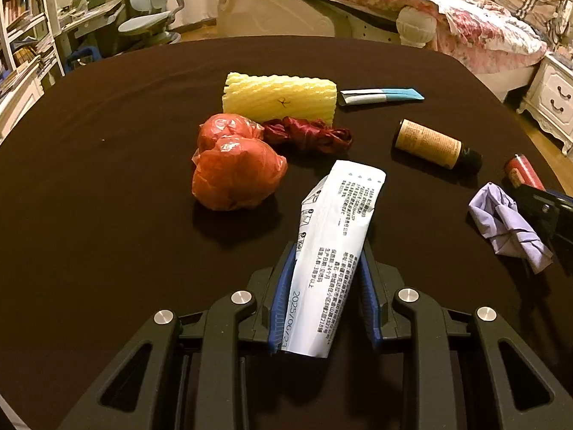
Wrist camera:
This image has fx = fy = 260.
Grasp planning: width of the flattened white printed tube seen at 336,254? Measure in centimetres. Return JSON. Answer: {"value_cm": 2.5}
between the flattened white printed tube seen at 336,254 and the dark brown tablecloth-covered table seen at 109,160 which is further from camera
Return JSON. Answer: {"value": "dark brown tablecloth-covered table"}
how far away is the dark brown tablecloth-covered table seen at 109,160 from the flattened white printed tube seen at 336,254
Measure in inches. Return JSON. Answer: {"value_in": 7.8}
